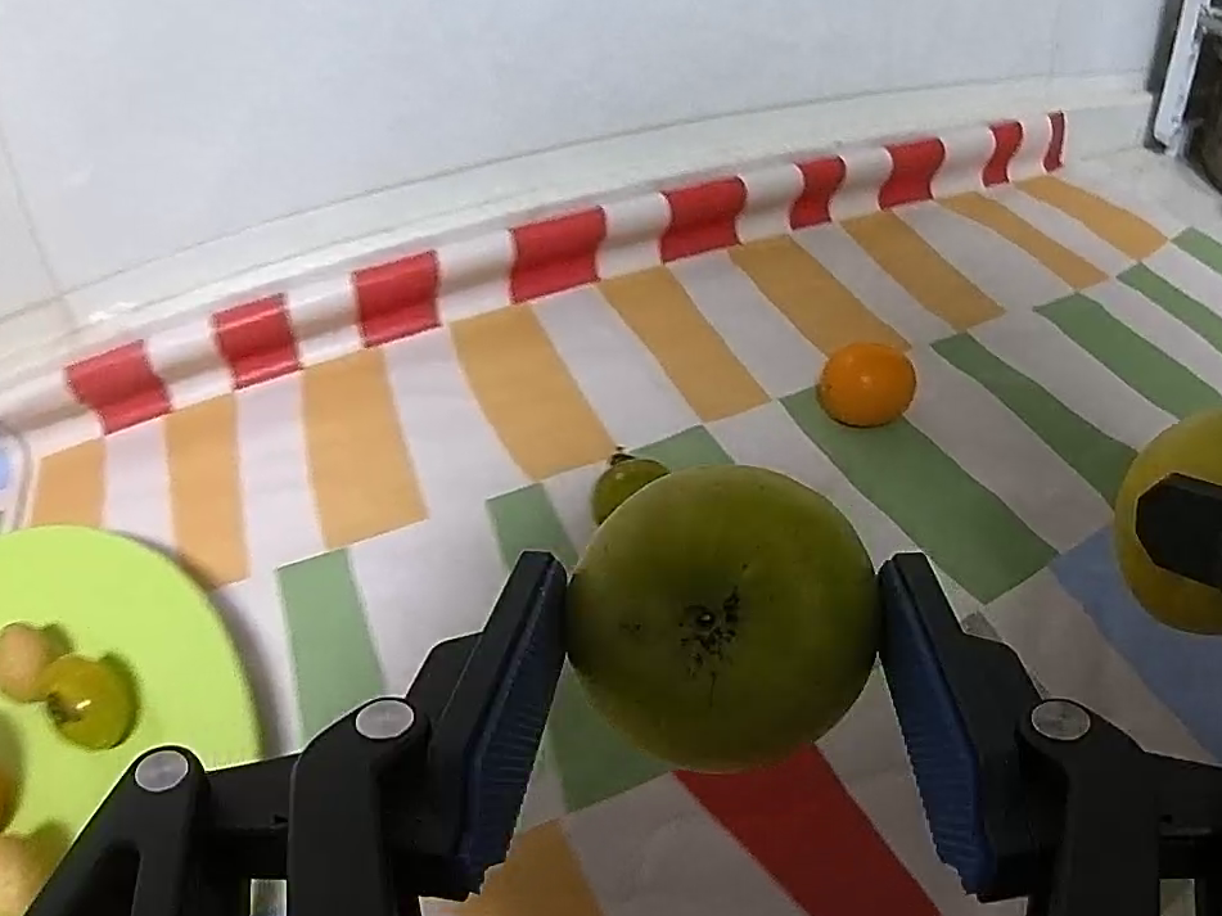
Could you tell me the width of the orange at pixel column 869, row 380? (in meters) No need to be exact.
Approx. 0.04m

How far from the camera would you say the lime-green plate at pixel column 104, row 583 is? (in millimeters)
Approx. 197mm

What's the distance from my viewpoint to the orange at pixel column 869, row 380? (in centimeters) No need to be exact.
Approx. 28cm

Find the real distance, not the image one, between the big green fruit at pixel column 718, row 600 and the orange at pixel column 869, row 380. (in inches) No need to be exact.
Approx. 7in

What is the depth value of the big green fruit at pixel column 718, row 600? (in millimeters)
Approx. 107mm

